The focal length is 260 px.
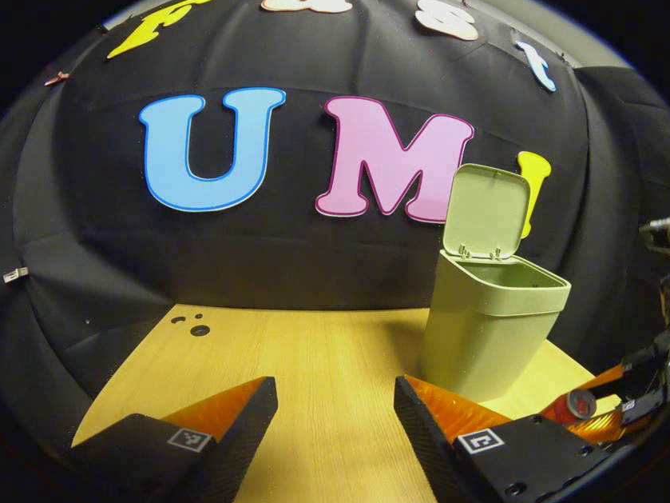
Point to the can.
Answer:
(575, 406)

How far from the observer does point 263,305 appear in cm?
64.1

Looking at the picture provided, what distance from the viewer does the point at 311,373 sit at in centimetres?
45.8

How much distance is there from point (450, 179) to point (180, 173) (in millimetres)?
605

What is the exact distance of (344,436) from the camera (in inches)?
11.88

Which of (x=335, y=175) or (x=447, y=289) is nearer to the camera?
(x=447, y=289)

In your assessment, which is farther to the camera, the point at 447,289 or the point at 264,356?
the point at 264,356

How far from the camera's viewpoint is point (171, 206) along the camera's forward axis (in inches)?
18.47

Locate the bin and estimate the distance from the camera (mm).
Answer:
(491, 324), 295 mm

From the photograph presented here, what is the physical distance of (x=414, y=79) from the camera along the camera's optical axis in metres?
0.444

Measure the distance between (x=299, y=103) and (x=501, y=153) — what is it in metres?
0.525

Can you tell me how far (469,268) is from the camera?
0.467 meters

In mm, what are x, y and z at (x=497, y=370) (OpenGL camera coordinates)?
(272, -219, -319)

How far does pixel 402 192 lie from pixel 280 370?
0.505m

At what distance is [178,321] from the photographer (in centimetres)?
58.6

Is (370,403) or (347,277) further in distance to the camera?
(347,277)

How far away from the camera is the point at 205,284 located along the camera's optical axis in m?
0.597

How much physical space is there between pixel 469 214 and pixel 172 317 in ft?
2.598

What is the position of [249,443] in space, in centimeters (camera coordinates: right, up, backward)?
(-4.3, -10.7, -8.7)
